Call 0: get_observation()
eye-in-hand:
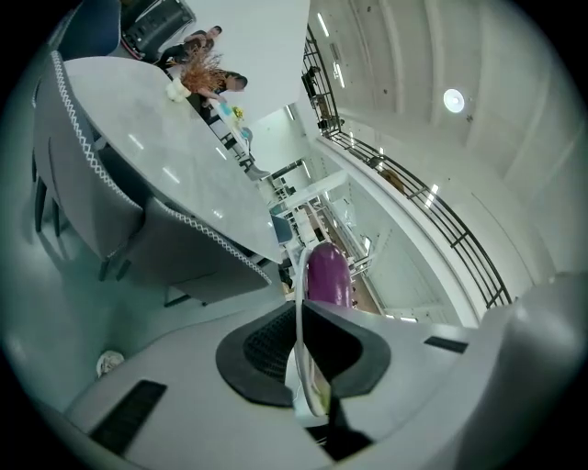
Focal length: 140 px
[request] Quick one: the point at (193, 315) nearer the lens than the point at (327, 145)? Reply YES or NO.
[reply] YES.
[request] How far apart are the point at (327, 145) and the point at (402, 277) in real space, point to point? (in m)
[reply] 4.64 metres.
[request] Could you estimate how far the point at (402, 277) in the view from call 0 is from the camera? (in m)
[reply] 3.22 metres.
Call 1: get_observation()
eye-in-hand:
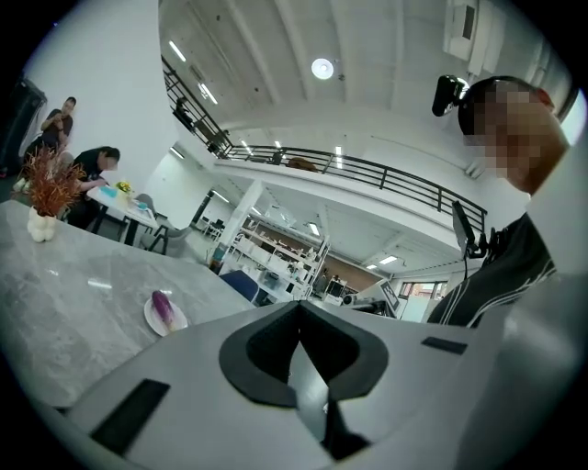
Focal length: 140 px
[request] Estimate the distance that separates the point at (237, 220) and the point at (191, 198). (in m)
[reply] 3.73 metres.
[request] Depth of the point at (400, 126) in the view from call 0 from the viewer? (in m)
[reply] 3.51 metres.
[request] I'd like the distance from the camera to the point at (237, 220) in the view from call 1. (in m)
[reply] 3.09 metres.
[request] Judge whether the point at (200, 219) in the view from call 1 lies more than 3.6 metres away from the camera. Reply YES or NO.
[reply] YES.
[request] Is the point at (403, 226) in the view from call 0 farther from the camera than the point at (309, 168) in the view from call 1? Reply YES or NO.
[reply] NO.
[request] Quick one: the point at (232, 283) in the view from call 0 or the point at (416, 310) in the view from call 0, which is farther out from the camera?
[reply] The point at (416, 310) in the view from call 0.
